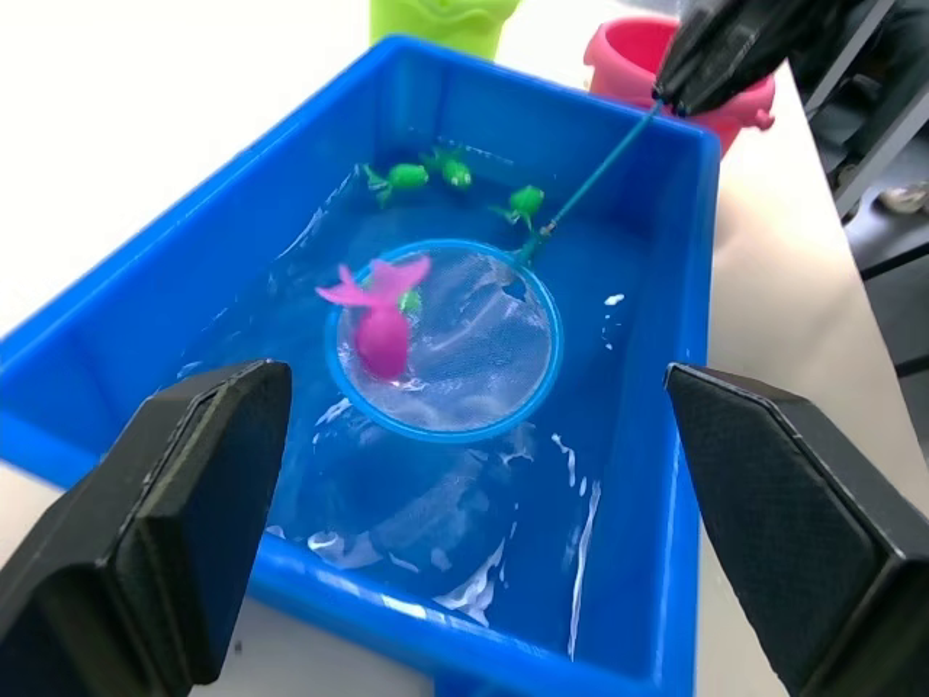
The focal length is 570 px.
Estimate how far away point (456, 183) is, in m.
0.335
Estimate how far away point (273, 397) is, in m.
0.091
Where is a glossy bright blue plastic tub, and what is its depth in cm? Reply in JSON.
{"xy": [82, 363], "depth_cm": 16.8}
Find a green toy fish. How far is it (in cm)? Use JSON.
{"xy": [404, 177], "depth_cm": 32.6}
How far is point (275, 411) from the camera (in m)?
0.092
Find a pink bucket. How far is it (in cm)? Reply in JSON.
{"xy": [640, 44], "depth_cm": 38.3}
